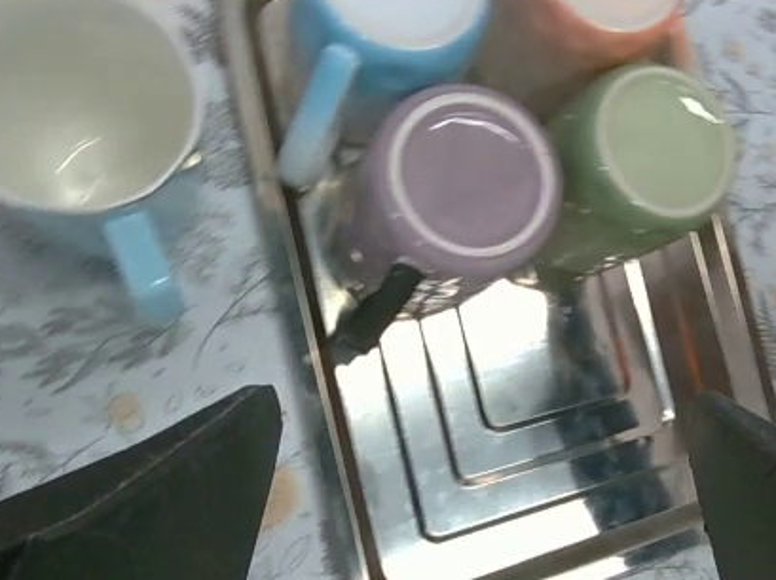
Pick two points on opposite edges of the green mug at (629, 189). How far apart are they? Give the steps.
Physical span ≈ 7.9 cm
Opposite edges: (590, 85), (652, 248)
Span in pixels = √((652 − 590)² + (248 − 85)²) = 174 px
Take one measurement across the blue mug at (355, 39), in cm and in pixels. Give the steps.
Physical span ≈ 7.6 cm
Opposite edges: (292, 35), (474, 49)
Span in pixels = √((474 − 292)² + (49 − 35)²) = 183 px
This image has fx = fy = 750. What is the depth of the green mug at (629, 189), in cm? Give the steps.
Depth = focal length × physical span / span in pixels = 750 × 7.9 / 174 = 34.1 cm
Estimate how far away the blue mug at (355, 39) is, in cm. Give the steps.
Depth = focal length × physical span / span in pixels = 750 × 7.6 / 183 = 31.1 cm
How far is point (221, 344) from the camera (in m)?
0.35
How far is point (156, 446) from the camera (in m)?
0.11
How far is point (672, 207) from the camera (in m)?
0.33
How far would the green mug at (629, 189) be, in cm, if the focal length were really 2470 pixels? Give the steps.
Depth = focal length × physical span / span in pixels = 2470 × 7.9 / 174 = 112.1 cm
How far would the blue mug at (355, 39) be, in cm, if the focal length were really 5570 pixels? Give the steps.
Depth = focal length × physical span / span in pixels = 5570 × 7.6 / 183 = 231.3 cm
